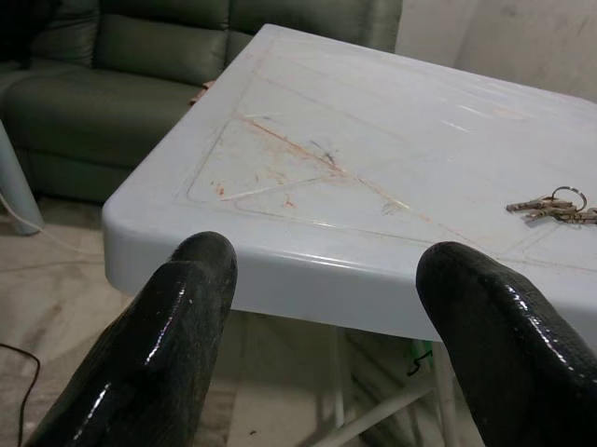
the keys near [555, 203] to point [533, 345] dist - 0.276m
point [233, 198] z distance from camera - 0.210m
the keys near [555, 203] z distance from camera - 0.287m
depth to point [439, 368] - 0.555m
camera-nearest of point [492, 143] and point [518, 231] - point [518, 231]
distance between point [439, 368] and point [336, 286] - 0.446m
